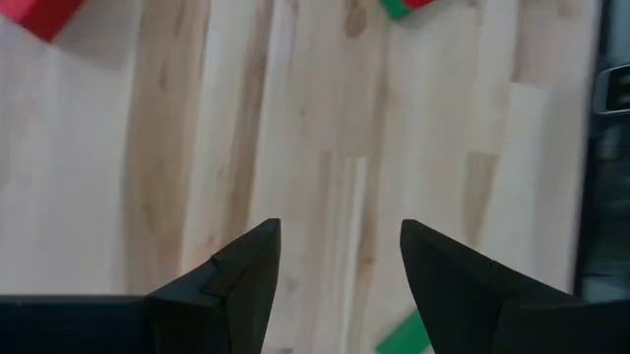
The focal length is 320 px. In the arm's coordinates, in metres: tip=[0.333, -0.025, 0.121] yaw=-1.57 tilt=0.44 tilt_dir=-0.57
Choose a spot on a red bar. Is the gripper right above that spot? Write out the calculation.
Red bar: pixel (49, 23)
Spot straight below the gripper: (287, 208)
Gap right in the picture ≈ -0.148 m
Gap up in the picture ≈ 0.116 m
Picture right, in the arm's axes = (cos(yaw), sin(yaw)) = (cos(-1.57), sin(-1.57)) = (0.001, -1.000)
Picture up, in the arm's axes = (-sin(yaw), cos(yaw)) = (1.000, 0.001)
Move = gap right × picture right + gap up × picture up = -0.148 × (0.001, -1.000) + 0.116 × (1.000, 0.001) = (0.116, 0.148) m
Goal = tip + move = (0.333, -0.025) + (0.116, 0.148) = (0.449, 0.123) m
Length of the move = √(0.116² + 0.148²) = 0.188 m
Lined up (within 0.02 m)? 0.188 ≥ 0.02, so no
